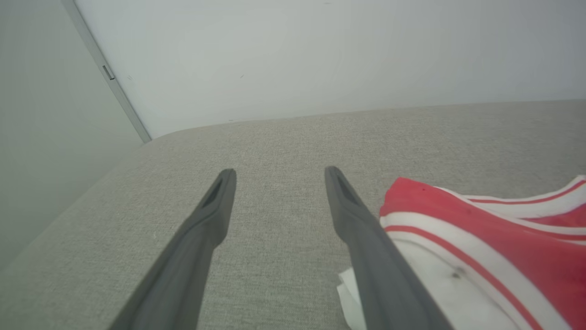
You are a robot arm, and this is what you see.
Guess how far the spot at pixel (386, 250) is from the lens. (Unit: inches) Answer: 2.5
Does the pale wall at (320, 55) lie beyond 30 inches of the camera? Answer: no
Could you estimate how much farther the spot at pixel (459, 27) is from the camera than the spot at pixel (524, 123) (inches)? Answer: 6.0
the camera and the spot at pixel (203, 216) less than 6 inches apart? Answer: yes
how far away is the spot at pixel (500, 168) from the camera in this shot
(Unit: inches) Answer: 8.1
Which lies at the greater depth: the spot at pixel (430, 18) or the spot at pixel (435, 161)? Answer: spot at pixel (430, 18)
